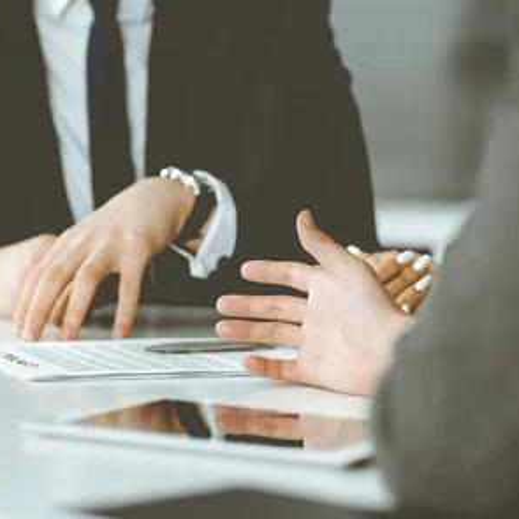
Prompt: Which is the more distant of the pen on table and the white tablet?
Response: My answer is the pen on table.

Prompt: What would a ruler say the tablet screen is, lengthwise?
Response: Looks like 7.3 inches.

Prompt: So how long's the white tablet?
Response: That's around 8.6 inches.

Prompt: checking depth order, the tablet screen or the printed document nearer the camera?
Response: That would be the tablet screen.

